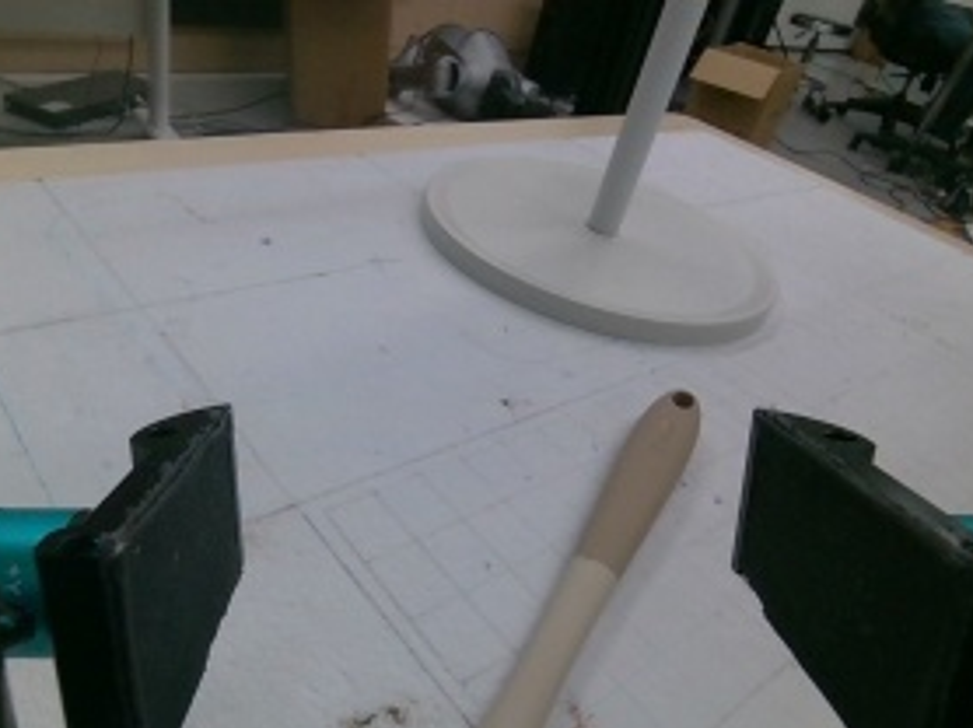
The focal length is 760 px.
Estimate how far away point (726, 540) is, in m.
0.27
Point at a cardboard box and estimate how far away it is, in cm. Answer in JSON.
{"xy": [743, 78], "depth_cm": 277.1}
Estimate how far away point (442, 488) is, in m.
0.26
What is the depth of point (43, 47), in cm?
225.2
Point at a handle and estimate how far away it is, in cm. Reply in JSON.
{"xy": [666, 428], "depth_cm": 28.5}
